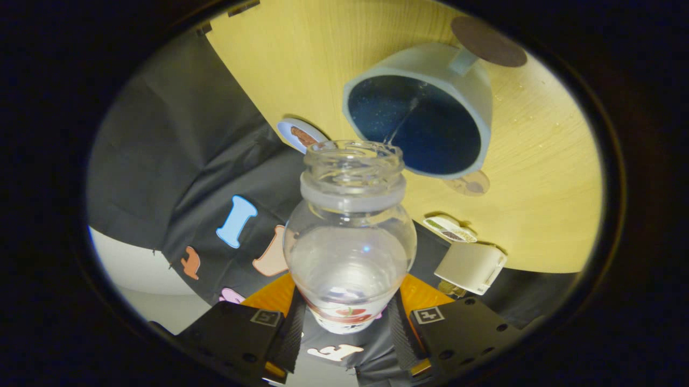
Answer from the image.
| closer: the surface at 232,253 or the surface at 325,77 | surface at 325,77 |
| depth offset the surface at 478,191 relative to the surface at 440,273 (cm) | -22.6 |
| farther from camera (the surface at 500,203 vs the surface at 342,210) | surface at 500,203 |
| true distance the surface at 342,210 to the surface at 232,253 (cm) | 96.9 |
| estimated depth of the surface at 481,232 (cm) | 37.1 |
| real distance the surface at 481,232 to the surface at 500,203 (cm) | 20.1 |
